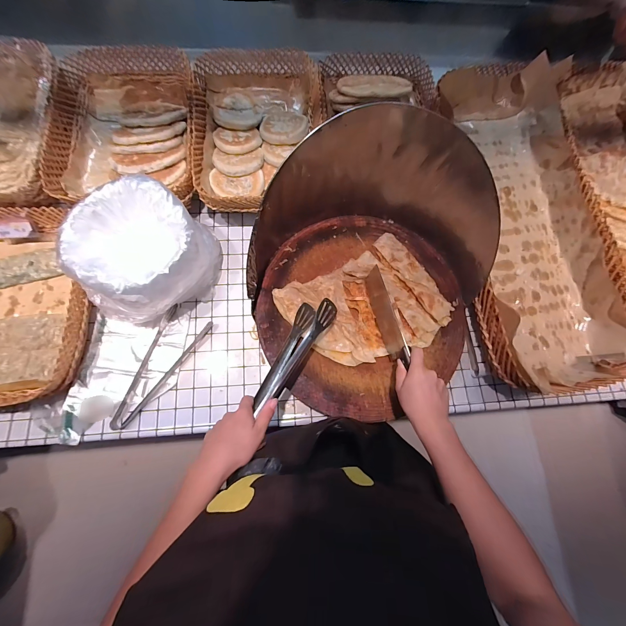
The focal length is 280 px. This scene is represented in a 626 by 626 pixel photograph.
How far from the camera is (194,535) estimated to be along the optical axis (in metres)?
0.247

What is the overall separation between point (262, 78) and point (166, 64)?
8.90 inches

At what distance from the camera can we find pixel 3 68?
595 mm

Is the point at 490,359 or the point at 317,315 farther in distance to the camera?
the point at 490,359

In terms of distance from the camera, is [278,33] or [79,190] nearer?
[79,190]

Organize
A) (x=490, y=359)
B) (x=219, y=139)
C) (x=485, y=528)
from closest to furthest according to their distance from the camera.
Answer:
(x=485, y=528), (x=490, y=359), (x=219, y=139)

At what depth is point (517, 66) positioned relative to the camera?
2.376 feet

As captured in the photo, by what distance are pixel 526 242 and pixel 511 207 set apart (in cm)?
10.1

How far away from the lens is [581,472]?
1425 mm

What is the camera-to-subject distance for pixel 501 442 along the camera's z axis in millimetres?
1477

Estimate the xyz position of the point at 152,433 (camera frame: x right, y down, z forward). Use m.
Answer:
(-0.338, 0.253, 0.580)

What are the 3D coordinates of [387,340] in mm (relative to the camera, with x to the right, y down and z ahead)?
(158, 58, 586)

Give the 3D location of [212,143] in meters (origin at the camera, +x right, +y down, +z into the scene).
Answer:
(-0.236, -0.397, 0.647)

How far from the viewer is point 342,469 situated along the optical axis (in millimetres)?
286

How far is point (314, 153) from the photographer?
438mm

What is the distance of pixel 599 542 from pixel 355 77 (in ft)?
7.416

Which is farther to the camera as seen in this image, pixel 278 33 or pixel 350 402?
pixel 278 33

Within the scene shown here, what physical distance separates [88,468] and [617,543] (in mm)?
2573

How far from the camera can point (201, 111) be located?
0.635 meters

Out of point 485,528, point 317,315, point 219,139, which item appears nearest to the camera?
point 485,528

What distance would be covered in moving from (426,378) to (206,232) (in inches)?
21.02

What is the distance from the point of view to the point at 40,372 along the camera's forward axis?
0.543 meters

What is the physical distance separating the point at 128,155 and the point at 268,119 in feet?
1.096
